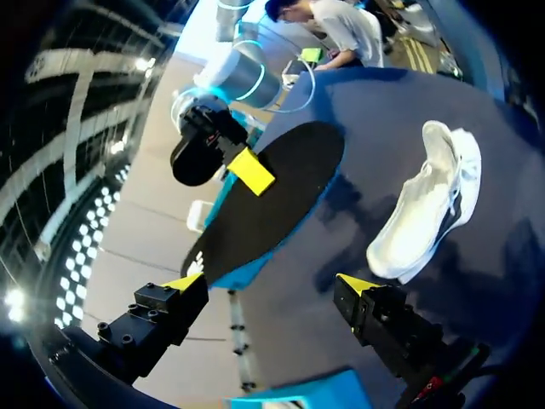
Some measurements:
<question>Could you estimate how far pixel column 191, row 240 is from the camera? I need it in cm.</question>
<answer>Somewhere near 230.1 centimeters.</answer>
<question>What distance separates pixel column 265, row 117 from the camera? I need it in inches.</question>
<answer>79.2 inches from the camera.</answer>
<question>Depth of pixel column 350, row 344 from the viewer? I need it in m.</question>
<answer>That's 0.257 meters.</answer>
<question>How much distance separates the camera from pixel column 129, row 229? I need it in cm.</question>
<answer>Looks like 176.2 centimeters.</answer>
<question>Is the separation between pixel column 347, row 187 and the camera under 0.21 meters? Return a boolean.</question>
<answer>false</answer>
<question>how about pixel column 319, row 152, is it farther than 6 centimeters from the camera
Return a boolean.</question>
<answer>true</answer>
